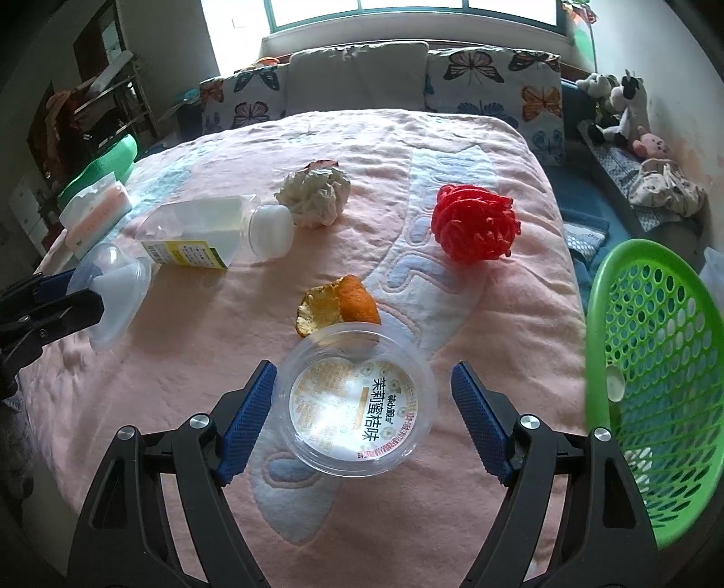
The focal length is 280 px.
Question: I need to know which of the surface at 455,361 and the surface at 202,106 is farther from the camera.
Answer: The surface at 202,106

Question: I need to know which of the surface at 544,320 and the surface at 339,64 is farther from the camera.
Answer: The surface at 339,64

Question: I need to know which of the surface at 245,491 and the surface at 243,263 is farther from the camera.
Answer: The surface at 243,263

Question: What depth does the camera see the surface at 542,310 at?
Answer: Roughly 15.1 cm

